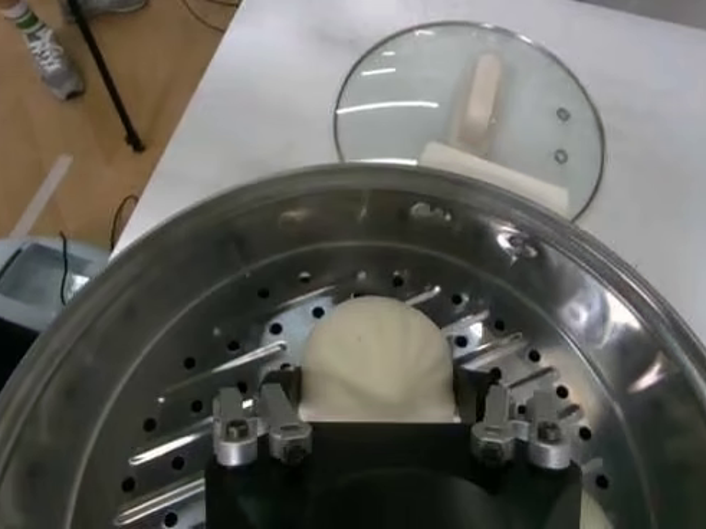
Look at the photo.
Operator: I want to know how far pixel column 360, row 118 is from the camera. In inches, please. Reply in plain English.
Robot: Approximately 19.5 in.
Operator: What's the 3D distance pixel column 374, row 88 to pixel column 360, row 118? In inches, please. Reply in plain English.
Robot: It comes to 1.7 in.
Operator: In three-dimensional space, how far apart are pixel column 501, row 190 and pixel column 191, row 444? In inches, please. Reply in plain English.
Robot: My estimate is 7.8 in.
